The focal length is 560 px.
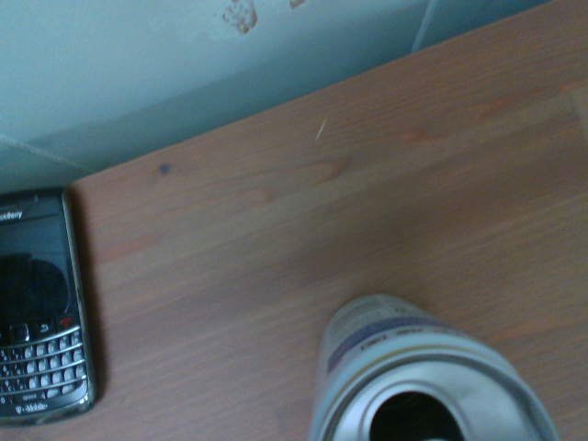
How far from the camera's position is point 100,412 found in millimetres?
273

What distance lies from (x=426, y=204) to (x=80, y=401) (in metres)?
0.188

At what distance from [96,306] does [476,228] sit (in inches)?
7.43

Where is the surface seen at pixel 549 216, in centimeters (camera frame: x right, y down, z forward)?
(12.1, 0.1, 26.7)

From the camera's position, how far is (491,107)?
272 mm

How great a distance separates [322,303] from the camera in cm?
27.0

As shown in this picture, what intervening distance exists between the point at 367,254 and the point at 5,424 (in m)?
0.190

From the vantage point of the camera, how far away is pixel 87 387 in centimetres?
26.3

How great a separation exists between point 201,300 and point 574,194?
186mm

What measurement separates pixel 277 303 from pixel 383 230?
6.3 cm

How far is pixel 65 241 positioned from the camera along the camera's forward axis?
0.269 meters

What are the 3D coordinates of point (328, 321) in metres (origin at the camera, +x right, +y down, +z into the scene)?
(0.016, 0.051, 0.269)

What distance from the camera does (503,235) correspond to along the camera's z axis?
26.7 centimetres

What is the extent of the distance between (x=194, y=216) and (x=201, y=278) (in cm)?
3.1

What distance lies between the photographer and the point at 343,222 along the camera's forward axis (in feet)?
0.896

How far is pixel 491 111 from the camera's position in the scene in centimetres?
27.2

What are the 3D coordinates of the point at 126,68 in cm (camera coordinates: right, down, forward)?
(-8.5, -7.4, 28.3)

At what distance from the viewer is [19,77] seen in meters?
0.262
